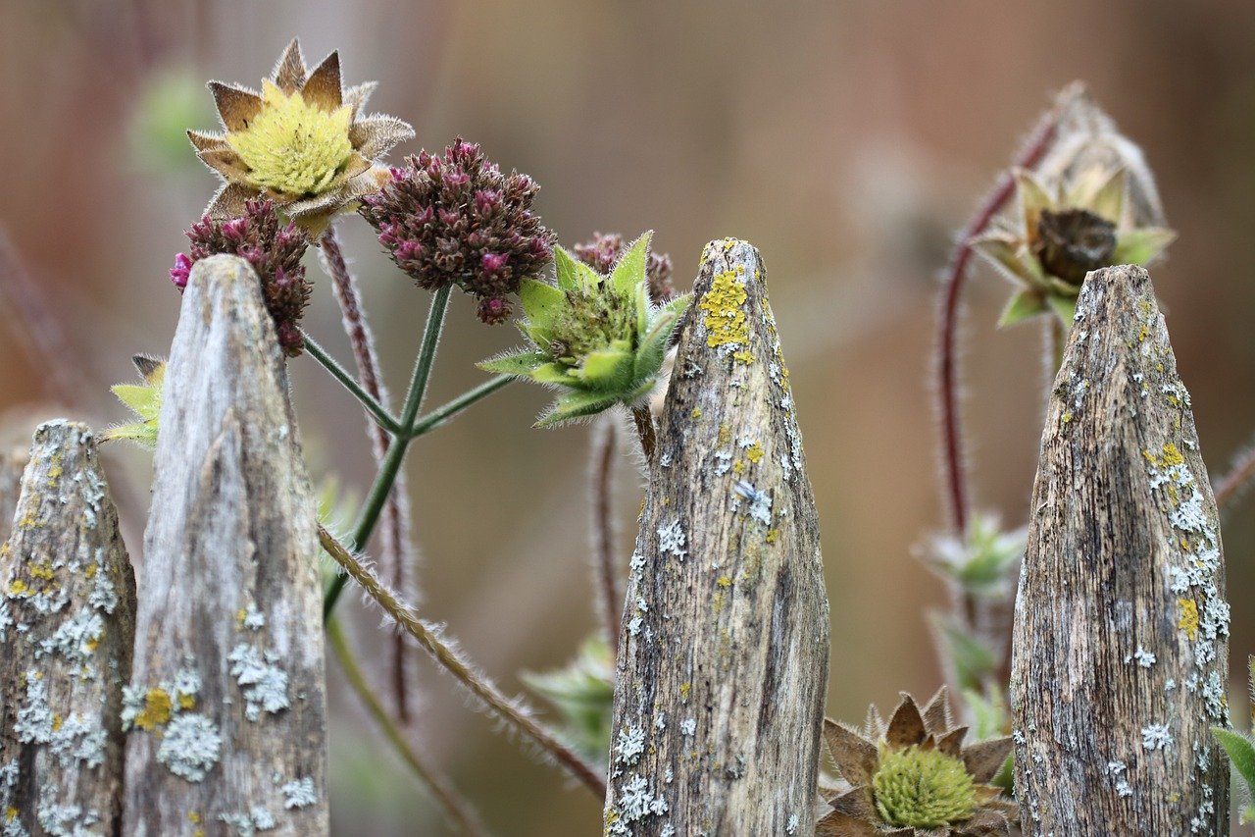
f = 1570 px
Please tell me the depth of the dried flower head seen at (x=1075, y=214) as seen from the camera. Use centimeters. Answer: 34.0 centimeters.
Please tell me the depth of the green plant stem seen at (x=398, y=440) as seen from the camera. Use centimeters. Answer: 28.1 centimeters.
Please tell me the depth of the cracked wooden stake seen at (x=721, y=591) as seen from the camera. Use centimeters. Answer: 25.6 centimeters.
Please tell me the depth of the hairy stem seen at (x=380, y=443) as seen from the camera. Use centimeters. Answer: 31.5 centimeters.
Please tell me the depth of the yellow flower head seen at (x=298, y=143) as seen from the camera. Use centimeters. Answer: 27.8 centimeters.
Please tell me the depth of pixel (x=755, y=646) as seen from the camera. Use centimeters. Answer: 25.7 centimeters.
